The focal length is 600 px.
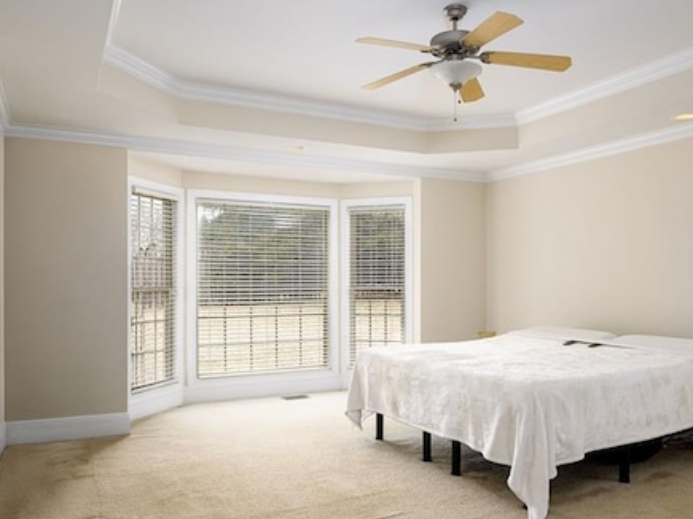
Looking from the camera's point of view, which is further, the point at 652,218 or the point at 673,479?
the point at 652,218

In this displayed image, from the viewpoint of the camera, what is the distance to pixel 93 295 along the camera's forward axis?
15.7 ft

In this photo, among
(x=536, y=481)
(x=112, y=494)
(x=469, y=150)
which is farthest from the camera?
(x=469, y=150)

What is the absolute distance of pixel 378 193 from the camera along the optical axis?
6.53m

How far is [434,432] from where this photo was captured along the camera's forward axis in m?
3.61

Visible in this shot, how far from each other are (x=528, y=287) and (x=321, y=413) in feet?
7.96

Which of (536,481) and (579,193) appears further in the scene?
(579,193)

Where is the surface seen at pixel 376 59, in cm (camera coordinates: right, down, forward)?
(20, -131, 401)

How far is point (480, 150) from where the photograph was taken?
5422 millimetres

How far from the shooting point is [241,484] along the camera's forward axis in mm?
3559

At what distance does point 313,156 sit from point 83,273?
2.25m

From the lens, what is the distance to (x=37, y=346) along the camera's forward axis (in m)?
4.61

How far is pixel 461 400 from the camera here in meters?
3.43

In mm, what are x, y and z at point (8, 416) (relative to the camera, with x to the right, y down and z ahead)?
(-2484, 1162, 4498)

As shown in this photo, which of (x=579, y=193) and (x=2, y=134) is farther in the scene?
(x=579, y=193)

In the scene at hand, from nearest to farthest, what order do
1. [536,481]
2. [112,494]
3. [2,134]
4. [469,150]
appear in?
[536,481] → [112,494] → [2,134] → [469,150]

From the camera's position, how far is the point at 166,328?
5.77 meters

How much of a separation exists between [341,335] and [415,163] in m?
2.07

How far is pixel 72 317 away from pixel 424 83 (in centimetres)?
321

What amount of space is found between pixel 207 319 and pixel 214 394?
2.48 feet

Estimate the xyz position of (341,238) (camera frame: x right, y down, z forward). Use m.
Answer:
(-0.05, -0.23, 6.72)

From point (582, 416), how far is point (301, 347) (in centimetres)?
387

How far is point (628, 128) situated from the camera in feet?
15.0
